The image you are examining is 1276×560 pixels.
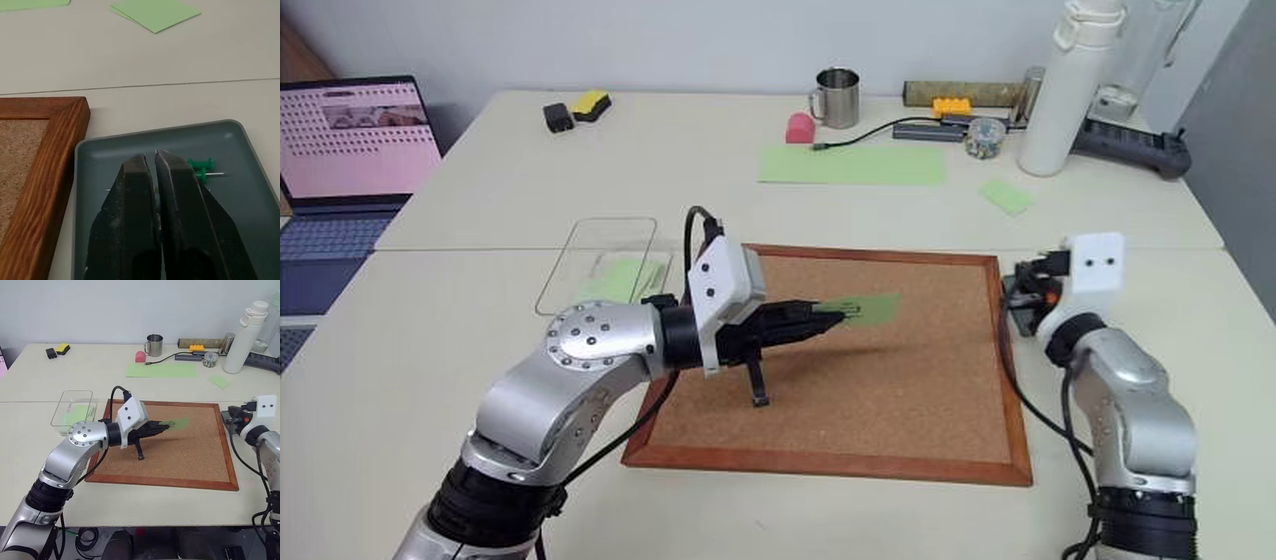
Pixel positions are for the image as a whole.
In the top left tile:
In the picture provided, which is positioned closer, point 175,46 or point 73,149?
point 73,149

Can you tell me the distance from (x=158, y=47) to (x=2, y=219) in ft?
0.60

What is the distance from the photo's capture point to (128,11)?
294 mm

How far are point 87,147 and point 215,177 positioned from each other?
0.07 meters

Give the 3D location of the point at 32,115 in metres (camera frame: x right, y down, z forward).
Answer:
(-0.068, -0.015, 0.178)

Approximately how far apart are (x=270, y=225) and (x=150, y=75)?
0.442ft

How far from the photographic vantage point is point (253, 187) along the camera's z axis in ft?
0.49

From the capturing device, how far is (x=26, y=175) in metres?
0.15

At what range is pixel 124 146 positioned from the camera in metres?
0.17

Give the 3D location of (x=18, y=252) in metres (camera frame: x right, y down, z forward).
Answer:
(-0.053, 0.049, 0.122)

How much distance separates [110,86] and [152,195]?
15.7 cm

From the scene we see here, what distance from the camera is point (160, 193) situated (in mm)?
81

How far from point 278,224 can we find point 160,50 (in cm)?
16.4

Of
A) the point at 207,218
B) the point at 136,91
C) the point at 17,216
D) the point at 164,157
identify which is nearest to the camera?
the point at 207,218

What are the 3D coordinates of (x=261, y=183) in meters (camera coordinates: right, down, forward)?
(0.061, 0.022, 0.149)

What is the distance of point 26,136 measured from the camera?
0.17 m

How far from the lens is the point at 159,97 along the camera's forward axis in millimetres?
205

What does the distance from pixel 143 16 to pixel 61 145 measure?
184 mm

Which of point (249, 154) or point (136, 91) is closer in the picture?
point (249, 154)

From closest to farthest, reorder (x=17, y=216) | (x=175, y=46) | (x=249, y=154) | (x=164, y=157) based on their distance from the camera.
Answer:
(x=164, y=157)
(x=17, y=216)
(x=249, y=154)
(x=175, y=46)

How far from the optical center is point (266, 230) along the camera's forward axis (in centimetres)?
13.6

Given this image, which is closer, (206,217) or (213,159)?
(206,217)

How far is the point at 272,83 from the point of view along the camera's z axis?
8.17 inches
